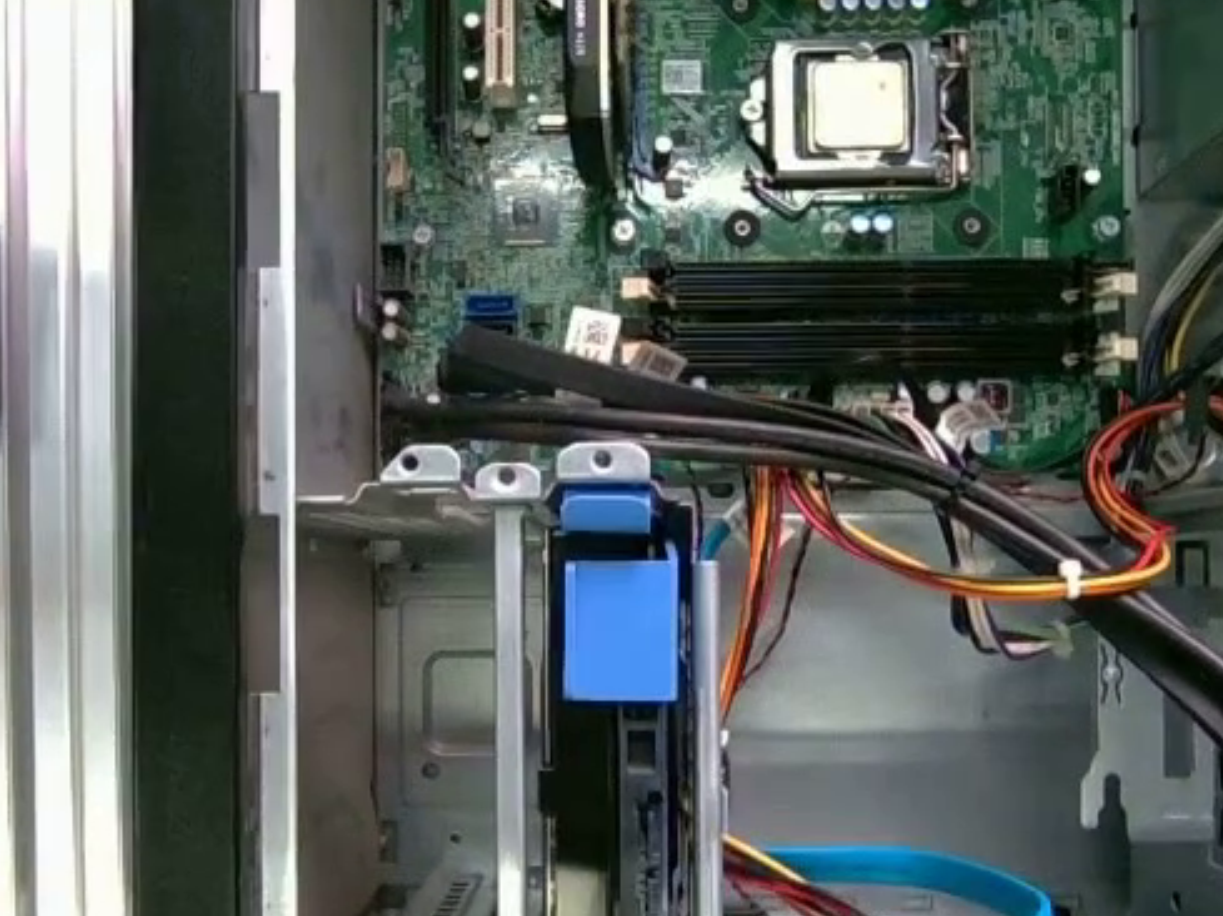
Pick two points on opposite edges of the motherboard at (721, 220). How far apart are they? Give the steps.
Actual span ≈ 24.3 cm
Edge pixels: (381, 220), (1126, 220)
Span in the image = 1126 - 381 = 745 px
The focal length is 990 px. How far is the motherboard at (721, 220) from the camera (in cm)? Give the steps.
Depth = focal length · actual span / span in the image = 990 · 24.3 / 745 = 32.3 cm
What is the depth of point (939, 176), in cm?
31.7
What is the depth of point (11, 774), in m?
0.349
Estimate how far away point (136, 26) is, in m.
0.171
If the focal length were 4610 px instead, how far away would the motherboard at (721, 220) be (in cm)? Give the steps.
Depth = focal length · actual span / span in the image = 4610 · 24.3 / 745 = 150.4 cm
